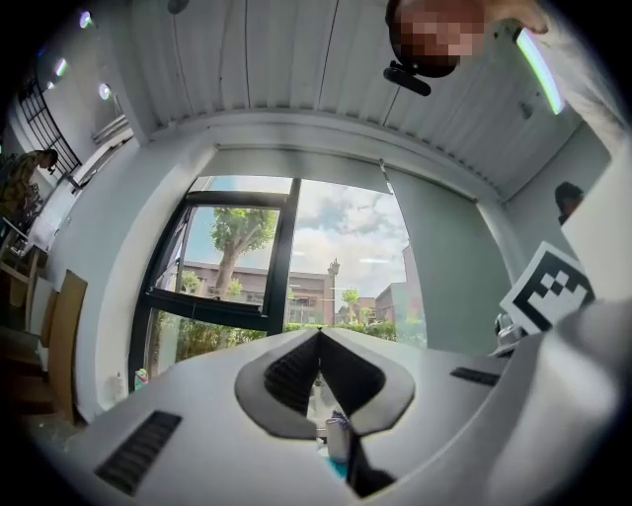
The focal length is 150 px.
the surface at [221, 138] z-depth - 113.7 cm
camera-to-surface at [292, 323] distance - 76.7 cm
depth at the surface at [389, 139] - 120.5 cm
